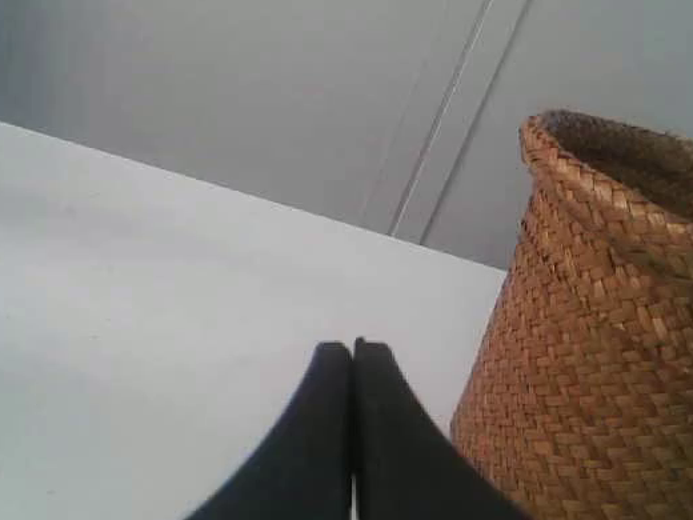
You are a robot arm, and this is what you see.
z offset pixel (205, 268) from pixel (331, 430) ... 19.5in.
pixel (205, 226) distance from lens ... 26.1in.
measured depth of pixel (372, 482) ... 3.1in.
